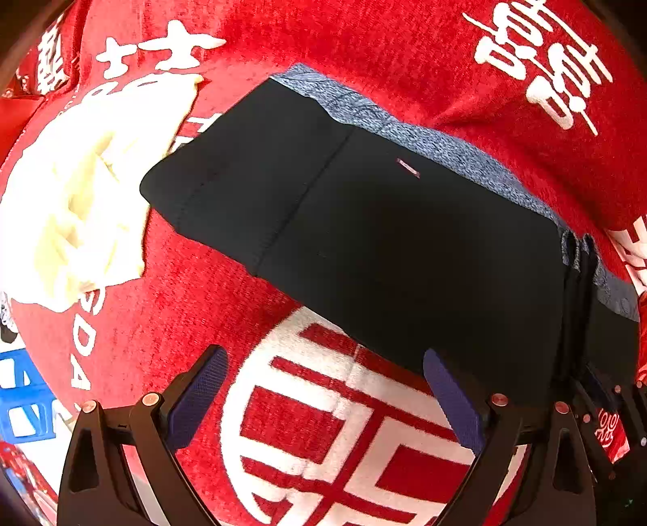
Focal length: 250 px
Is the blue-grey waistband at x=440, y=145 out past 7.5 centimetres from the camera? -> Yes
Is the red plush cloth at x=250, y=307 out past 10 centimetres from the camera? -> Yes
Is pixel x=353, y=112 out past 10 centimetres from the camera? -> Yes
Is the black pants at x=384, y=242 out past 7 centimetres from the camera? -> Yes
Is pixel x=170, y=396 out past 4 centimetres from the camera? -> Yes
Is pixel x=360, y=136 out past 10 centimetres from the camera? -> Yes
